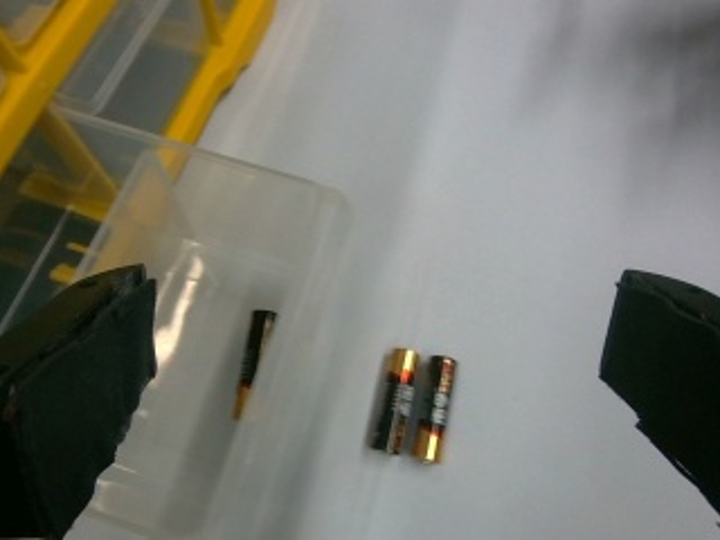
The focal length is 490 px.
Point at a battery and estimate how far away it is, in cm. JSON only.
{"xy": [403, 358], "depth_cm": 23.6}
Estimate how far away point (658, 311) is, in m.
0.080
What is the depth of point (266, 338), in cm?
24.1
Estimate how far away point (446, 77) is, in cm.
31.9
